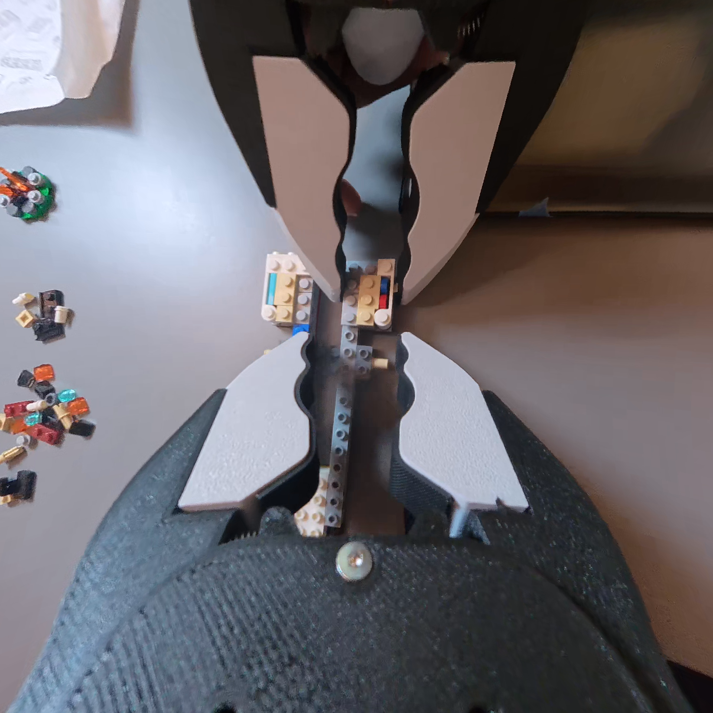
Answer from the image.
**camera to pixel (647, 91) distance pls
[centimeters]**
13.7 cm

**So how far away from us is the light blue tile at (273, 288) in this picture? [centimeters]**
15.0 cm

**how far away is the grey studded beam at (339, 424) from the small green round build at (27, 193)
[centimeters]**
24.1 cm

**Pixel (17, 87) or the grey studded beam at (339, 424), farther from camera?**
Pixel (17, 87)

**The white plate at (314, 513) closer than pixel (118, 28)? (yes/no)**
Yes

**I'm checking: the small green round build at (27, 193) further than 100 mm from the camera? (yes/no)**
Yes

